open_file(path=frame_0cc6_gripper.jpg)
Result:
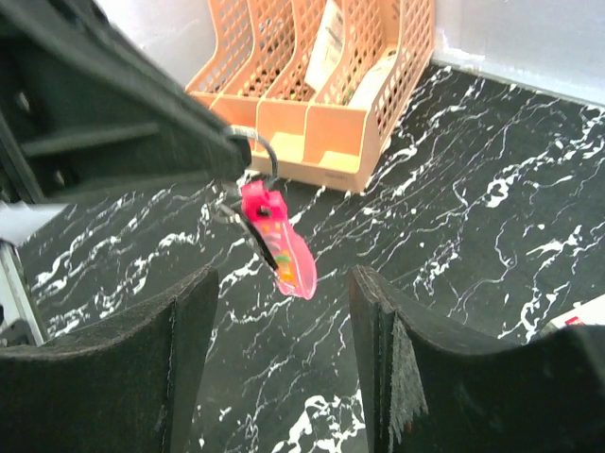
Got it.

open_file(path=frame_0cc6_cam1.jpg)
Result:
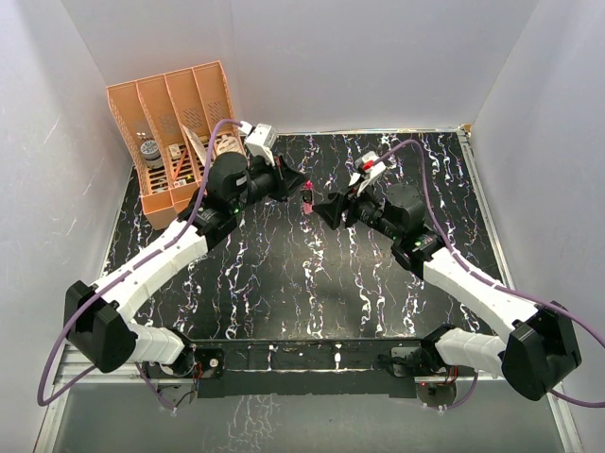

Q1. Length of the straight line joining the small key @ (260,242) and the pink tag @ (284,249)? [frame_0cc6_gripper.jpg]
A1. 1.4 centimeters

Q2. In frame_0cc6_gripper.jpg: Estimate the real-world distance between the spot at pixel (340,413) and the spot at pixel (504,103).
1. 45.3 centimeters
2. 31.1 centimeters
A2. 1

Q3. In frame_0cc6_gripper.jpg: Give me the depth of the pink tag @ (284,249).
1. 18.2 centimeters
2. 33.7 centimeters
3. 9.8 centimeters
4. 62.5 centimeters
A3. 1

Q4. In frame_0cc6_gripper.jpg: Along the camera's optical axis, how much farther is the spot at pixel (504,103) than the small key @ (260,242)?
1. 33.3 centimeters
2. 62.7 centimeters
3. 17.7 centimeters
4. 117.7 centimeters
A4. 1

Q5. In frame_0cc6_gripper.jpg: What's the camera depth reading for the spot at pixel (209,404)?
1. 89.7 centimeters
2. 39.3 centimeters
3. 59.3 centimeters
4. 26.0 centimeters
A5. 2

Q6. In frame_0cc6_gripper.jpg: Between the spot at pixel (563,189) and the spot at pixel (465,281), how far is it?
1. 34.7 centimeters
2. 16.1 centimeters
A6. 2

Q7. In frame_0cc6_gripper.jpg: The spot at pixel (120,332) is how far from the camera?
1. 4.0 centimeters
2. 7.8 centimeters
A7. 2

